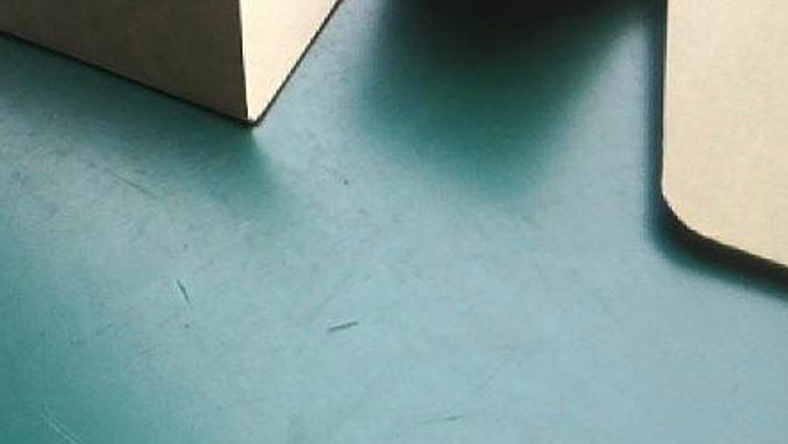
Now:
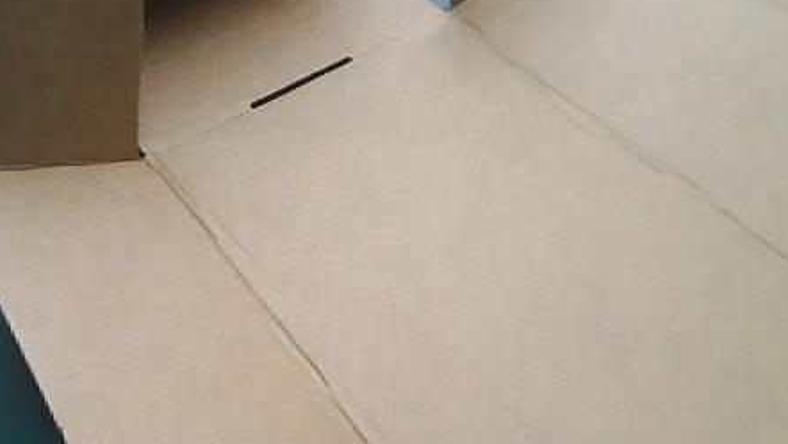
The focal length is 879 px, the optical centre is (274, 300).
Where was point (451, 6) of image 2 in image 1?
out of view
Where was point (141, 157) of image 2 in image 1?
out of view
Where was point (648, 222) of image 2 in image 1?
out of view
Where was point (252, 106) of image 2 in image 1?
out of view
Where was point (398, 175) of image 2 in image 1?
out of view
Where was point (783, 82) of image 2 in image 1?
out of view
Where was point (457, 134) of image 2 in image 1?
out of view
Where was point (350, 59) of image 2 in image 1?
out of view
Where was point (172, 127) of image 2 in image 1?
out of view
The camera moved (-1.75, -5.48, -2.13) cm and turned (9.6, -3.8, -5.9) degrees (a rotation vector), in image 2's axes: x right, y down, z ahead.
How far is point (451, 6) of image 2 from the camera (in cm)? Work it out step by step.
Same point in image 1: out of view, so can't triangulate
Depth by eye ≈ 47.5 cm
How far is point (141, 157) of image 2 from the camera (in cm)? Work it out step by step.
Same point in image 1: out of view, so can't triangulate
Depth by eye ≈ 43.5 cm
